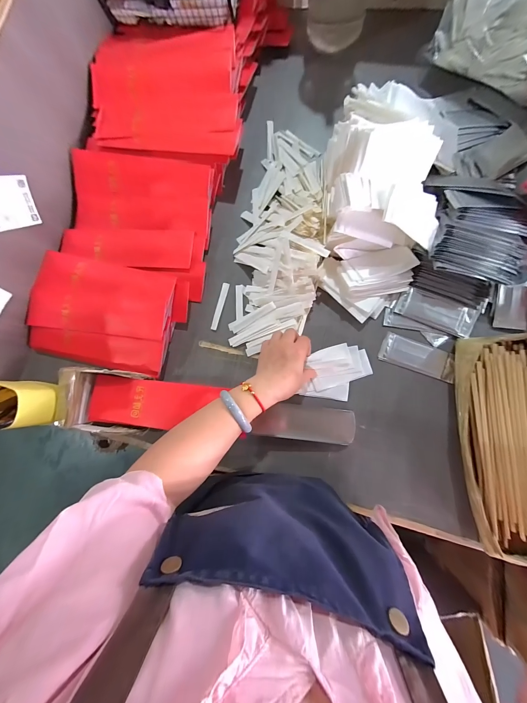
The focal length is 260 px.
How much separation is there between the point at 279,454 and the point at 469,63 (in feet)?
2.468

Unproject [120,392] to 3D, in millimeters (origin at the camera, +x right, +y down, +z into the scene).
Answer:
(-248, 71, 455)

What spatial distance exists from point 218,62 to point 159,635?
29.87 inches

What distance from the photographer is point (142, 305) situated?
0.464 m

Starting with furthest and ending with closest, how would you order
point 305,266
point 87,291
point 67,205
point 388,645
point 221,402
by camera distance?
point 67,205, point 87,291, point 305,266, point 221,402, point 388,645

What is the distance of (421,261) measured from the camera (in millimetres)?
437

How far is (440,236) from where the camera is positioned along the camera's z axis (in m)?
0.401

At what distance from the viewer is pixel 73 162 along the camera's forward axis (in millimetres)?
516

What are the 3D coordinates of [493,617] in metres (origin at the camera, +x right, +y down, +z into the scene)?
(0.543, 0.627, 0.620)

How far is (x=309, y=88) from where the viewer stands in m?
0.535

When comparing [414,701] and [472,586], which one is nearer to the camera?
[414,701]

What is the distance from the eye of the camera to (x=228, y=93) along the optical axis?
47.0cm

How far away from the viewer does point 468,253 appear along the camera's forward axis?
1.300ft

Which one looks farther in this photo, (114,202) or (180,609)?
(114,202)

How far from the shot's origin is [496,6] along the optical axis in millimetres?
407

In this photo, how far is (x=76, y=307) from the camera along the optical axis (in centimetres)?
48.6

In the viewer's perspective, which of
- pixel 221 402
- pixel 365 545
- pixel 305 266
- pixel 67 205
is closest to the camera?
pixel 365 545

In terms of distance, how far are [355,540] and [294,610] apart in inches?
4.14

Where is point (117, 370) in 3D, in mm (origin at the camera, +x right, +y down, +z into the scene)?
(-248, 33, 447)

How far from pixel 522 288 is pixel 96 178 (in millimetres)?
787

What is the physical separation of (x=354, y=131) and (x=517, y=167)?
1.119 ft

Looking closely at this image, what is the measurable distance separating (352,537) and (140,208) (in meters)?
0.623

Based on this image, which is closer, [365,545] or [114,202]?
[365,545]
